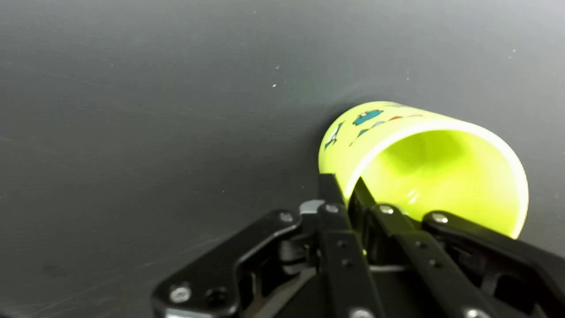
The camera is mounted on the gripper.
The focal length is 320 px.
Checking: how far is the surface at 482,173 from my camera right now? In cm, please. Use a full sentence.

The depth of the surface at 482,173 is 17.5 centimeters.

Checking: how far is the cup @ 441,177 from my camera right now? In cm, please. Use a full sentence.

The cup @ 441,177 appears at a camera distance of 21.2 centimeters.

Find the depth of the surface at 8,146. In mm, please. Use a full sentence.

Seen from the camera, the surface at 8,146 lies at a depth of 252 millimeters.

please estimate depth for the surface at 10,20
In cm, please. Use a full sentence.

From the lens, the surface at 10,20 is about 22.3 centimeters away.

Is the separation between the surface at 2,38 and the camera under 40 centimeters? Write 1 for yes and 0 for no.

1

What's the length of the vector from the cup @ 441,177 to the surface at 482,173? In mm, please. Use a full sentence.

From the cup @ 441,177 to the surface at 482,173 it is 37 millimeters.

